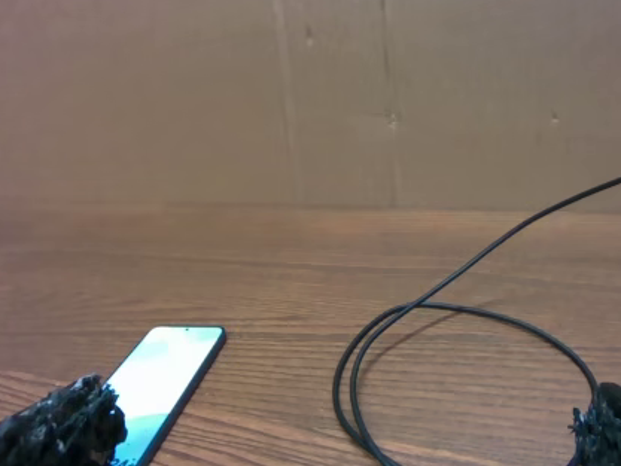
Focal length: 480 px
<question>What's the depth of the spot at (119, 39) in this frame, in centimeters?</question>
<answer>Roughly 71.3 cm.</answer>
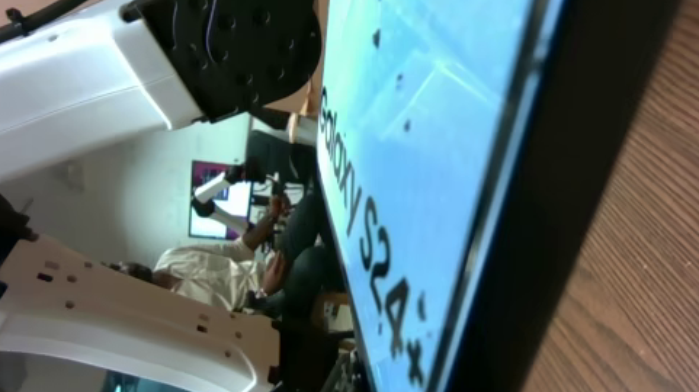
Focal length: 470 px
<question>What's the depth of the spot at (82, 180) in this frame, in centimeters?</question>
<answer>Roughly 402.5 cm.</answer>
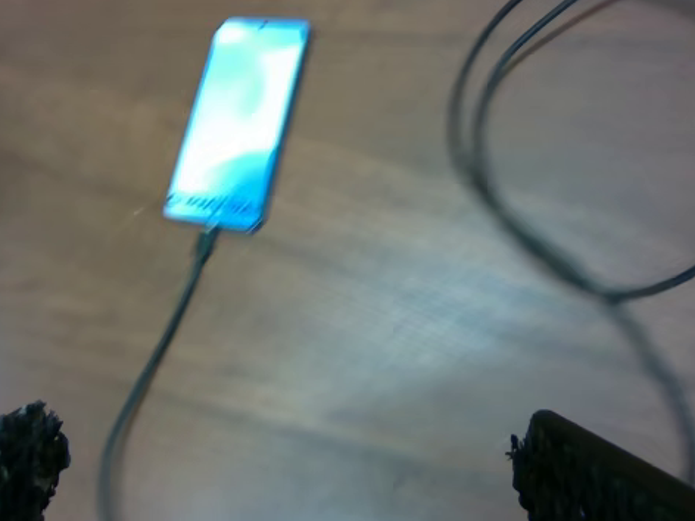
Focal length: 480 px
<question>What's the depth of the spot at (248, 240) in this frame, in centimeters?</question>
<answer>Roughly 32.8 cm.</answer>
